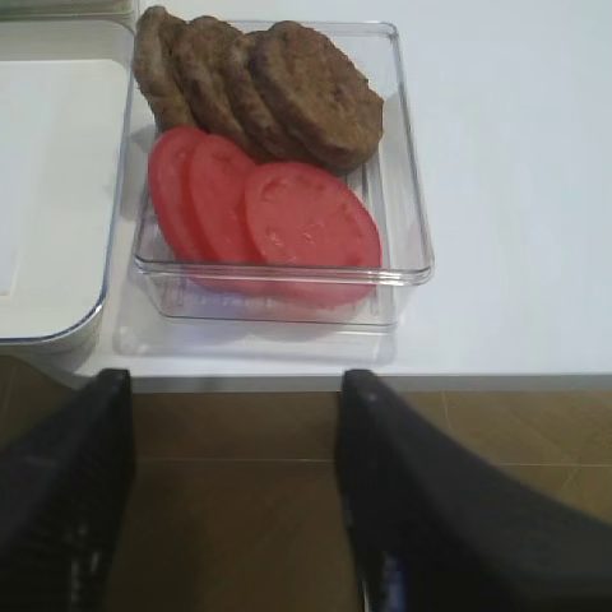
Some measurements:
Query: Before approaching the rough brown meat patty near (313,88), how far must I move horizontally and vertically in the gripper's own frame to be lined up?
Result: Right: 43mm / up: 43mm
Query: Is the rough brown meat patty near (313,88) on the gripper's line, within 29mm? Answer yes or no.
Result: No
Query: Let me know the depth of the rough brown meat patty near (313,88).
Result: 341mm
